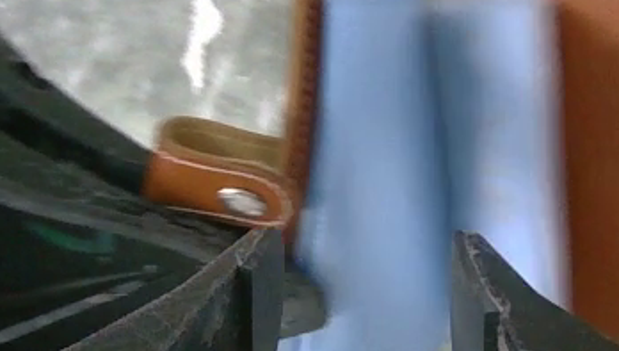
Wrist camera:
The distance from the camera to pixel 388,271 is seventeen centimetres.
The direct distance between pixel 75,309 and pixel 388,305 works out to seven centimetres.
From the lens, pixel 27,123 is about seventeen centimetres away.
Comparing how far pixel 226,262 and pixel 50,189 are from the camera, the nearer is pixel 226,262.
Pixel 541,11 lies at roughly sixteen centimetres from the camera.
The scene depth at pixel 75,309 is seventeen centimetres.
